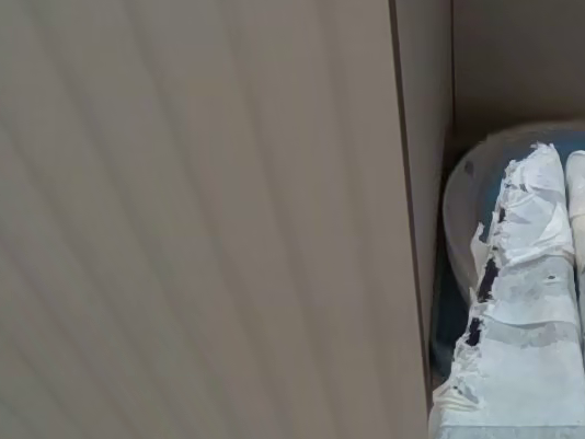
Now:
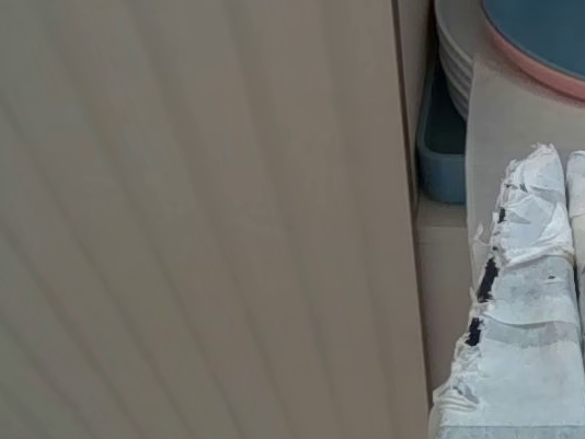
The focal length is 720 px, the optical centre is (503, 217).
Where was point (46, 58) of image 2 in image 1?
[164, 317]
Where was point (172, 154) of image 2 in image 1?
[248, 368]
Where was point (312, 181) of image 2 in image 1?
[351, 383]
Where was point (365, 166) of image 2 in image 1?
[390, 375]
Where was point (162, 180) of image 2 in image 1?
[239, 381]
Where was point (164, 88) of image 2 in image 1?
[247, 333]
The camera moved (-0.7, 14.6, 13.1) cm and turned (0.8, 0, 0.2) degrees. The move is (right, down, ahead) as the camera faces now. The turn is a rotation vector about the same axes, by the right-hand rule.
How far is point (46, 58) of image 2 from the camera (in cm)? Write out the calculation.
Same point in image 1: (164, 317)
Lens distortion: small
With the camera's turn undone = (164, 317) rotated by (-0.8, 0, -0.2) degrees = (164, 328)
Shift in y = 328 - 58 = 270 px
Pixels from centre = 328 - 217 = 111 px
Depth = (focal length * move down - pixels from centre * move ahead) / shift = (720 * 14.6 - 111 * 13.1) / 270 = (10512 - 1454.1) / 270 = 9057.9 / 270 = 33.5 cm
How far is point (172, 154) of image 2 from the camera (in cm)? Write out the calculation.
Same point in image 1: (248, 368)
Lens distortion: small
With the camera's turn undone = (248, 368) rotated by (-0.8, 0, -0.2) degrees = (248, 379)
Shift in y = 379 - 154 = 225 px
Pixels from centre = 379 - 217 = 162 px
Depth = (focal length * move down - pixels from centre * move ahead) / shift = (720 * 14.6 - 162 * 13.1) / 225 = (10512 - 2122.2) / 225 = 8389.8 / 225 = 37.3 cm
